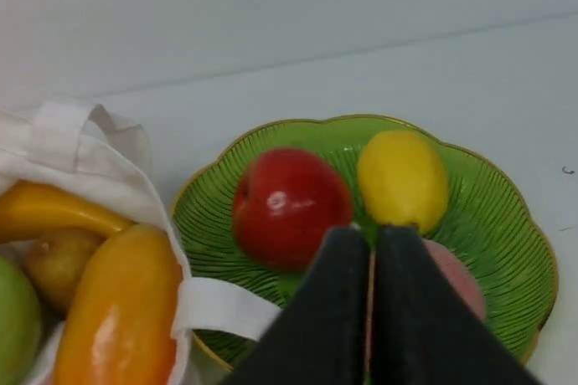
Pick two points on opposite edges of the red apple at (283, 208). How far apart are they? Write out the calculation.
Real size ≈ 7.5 cm
Edges: (243, 250), (327, 164)
Size in the image = √((327 - 243)² + (250 - 164)²) = 120 px
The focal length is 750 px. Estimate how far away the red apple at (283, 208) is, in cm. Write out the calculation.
Distance from the camera = focal length · real size / size in the image = 750 · 7.5 / 120 = 46.9 cm
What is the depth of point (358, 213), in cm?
55.5
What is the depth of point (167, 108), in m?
0.66
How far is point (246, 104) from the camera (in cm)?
67.7
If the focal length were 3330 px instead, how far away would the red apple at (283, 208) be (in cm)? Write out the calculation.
Distance from the camera = focal length · real size / size in the image = 3330 · 7.5 / 120 = 208.1 cm
